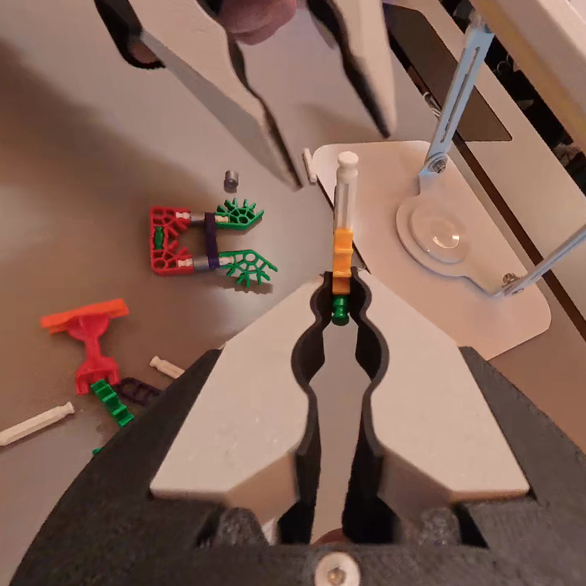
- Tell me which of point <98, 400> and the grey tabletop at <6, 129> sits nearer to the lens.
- Point <98, 400> is the nearer one.
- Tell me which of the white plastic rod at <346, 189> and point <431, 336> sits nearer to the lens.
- Point <431, 336> is the nearer one.
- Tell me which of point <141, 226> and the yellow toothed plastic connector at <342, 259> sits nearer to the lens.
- The yellow toothed plastic connector at <342, 259> is the nearer one.
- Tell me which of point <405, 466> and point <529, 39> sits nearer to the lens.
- Point <405, 466> is the nearer one.
